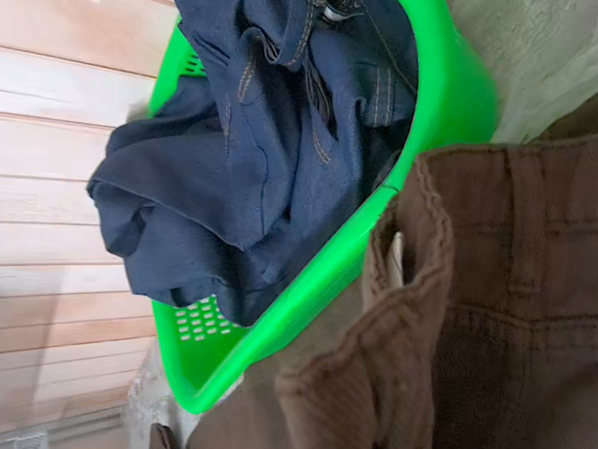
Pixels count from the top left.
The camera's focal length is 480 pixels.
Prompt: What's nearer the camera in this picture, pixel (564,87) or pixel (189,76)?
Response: pixel (564,87)

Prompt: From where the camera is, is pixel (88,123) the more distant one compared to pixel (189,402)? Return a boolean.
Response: true

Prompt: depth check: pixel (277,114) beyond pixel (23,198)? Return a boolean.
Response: false

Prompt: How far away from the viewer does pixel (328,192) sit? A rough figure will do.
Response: around 30 cm

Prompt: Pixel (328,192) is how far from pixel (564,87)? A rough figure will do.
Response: around 14 cm

